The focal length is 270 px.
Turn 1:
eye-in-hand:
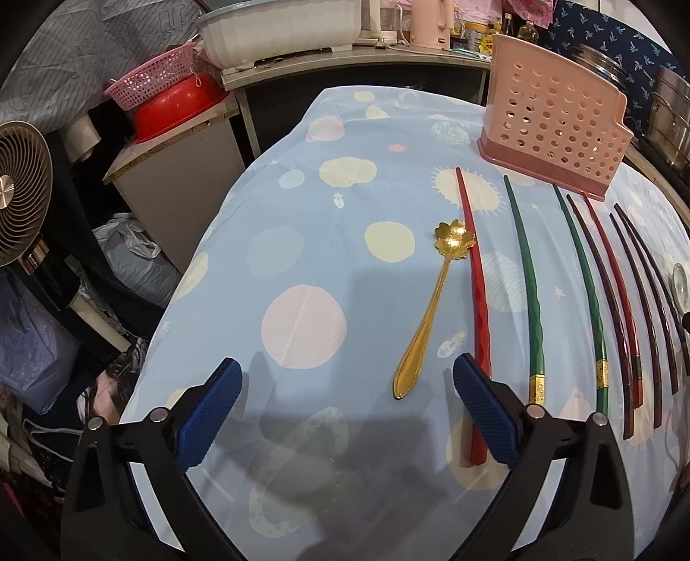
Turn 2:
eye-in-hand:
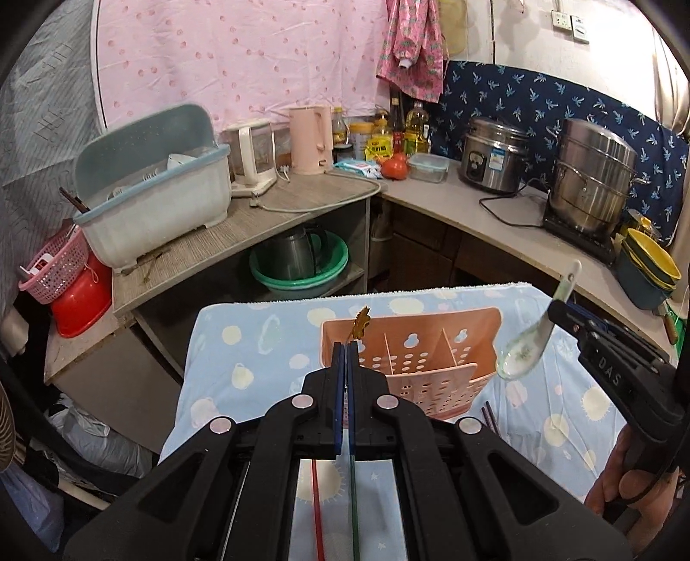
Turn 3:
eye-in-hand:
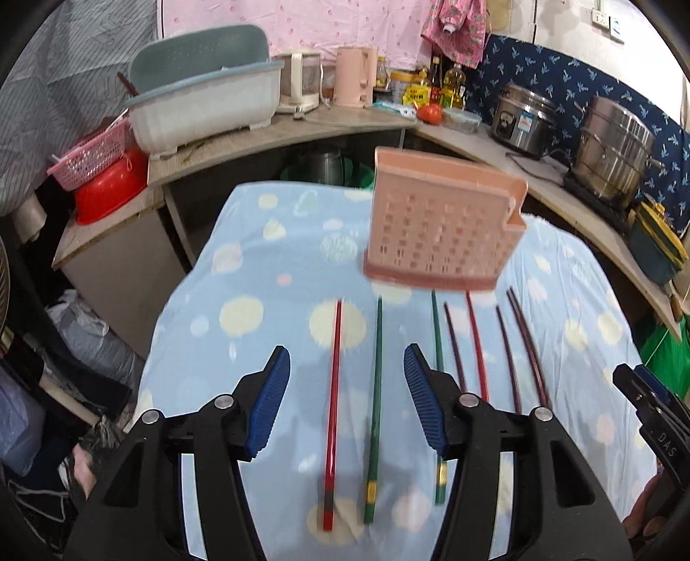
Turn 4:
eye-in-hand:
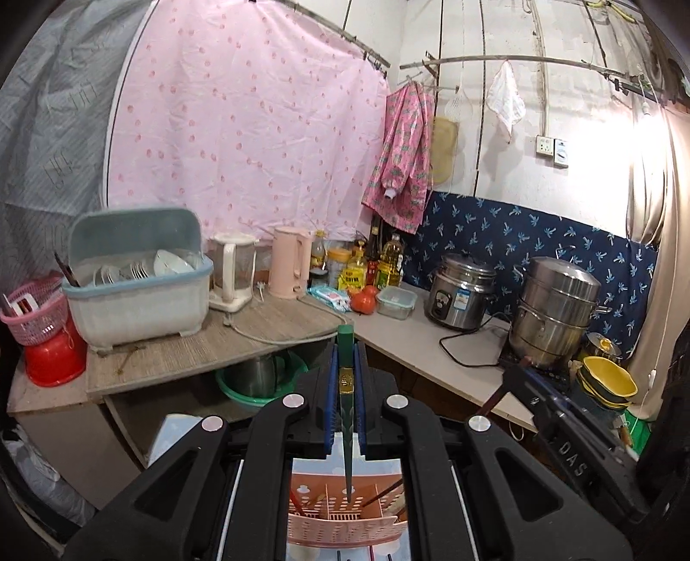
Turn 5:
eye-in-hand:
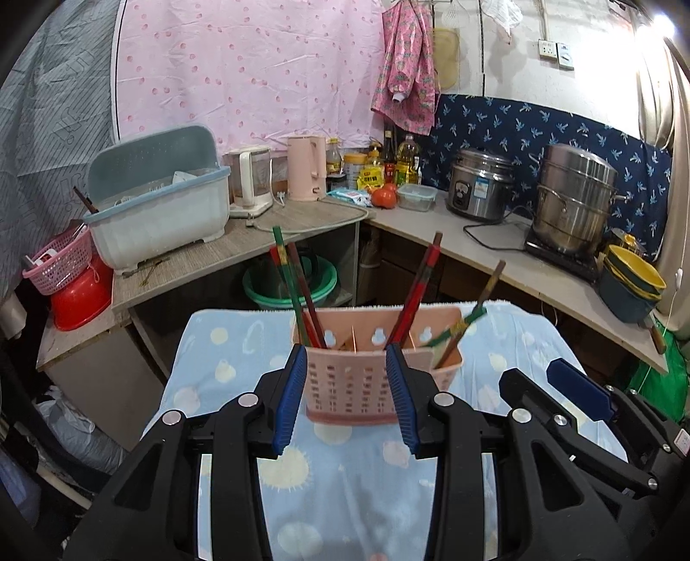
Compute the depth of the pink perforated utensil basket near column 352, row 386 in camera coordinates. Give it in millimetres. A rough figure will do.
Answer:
271 mm
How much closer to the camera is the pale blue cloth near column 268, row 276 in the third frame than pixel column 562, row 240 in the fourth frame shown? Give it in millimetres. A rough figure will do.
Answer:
491 mm
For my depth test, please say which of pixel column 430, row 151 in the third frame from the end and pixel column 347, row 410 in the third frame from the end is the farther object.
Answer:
pixel column 430, row 151 in the third frame from the end
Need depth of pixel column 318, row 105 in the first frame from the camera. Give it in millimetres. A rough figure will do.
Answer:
349 mm
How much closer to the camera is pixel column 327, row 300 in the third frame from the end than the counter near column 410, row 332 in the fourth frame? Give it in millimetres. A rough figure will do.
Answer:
599 mm
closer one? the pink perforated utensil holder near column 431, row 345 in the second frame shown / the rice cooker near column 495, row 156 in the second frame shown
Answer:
the pink perforated utensil holder
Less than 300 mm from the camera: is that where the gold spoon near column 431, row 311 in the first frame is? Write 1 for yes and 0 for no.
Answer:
1
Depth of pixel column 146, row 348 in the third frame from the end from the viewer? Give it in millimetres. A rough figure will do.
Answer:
706 mm
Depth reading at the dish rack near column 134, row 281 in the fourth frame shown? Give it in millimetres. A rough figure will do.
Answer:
440 mm
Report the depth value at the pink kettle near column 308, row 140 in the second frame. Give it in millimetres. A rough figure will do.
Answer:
788 mm
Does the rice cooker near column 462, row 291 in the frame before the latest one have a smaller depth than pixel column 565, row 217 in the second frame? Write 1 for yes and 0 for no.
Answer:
0
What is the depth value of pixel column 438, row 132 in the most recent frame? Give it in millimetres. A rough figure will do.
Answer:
1127 mm
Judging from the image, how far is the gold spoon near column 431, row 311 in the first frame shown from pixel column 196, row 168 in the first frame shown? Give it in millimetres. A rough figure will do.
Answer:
612 mm
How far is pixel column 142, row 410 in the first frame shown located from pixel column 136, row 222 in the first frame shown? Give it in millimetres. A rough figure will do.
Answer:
691 mm
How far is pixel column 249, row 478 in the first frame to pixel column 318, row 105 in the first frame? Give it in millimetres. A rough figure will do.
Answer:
447 mm
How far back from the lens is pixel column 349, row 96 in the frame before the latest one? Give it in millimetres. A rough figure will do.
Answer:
1022 mm
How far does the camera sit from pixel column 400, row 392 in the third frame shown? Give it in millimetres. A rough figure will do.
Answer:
235 mm
